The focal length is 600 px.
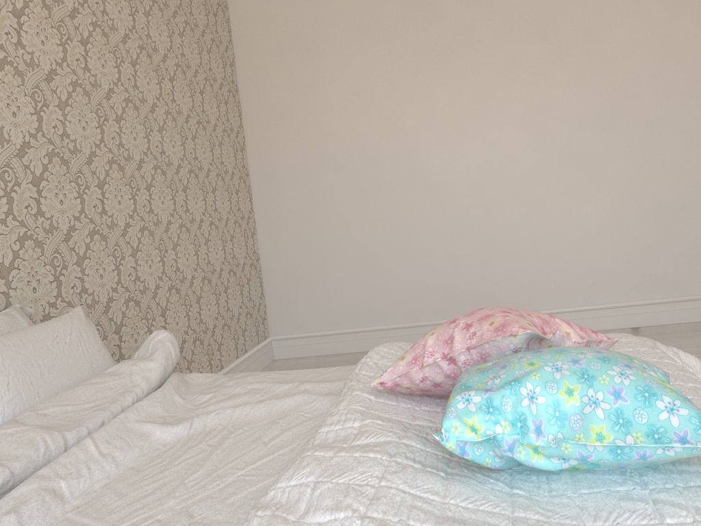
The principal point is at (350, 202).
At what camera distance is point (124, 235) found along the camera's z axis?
2.52 metres

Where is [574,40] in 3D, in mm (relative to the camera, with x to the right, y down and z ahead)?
(1394, -1010, 3766)

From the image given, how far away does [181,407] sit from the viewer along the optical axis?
141cm

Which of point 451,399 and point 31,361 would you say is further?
point 31,361

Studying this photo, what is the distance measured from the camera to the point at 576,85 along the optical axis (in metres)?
3.76

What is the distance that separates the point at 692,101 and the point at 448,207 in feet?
5.21

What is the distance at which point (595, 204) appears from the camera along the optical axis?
12.3 ft

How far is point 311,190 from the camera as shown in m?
4.06

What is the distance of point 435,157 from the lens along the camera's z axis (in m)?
3.92

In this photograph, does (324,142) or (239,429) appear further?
(324,142)

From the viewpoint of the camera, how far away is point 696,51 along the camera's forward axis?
364 centimetres

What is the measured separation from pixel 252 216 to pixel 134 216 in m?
1.50

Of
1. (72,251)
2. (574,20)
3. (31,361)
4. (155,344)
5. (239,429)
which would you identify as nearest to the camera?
(239,429)

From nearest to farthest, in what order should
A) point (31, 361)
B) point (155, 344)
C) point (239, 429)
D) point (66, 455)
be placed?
point (66, 455) → point (239, 429) → point (31, 361) → point (155, 344)

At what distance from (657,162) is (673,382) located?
291 centimetres

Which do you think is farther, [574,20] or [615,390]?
[574,20]

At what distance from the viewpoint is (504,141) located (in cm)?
384

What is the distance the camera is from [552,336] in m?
1.09

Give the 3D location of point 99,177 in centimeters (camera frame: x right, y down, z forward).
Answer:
(-100, -10, 240)

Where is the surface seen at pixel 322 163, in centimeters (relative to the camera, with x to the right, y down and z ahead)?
(-19, -26, 405)

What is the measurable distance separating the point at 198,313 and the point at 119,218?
2.61 feet

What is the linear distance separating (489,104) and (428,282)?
1.21 metres

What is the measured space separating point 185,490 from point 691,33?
12.6ft
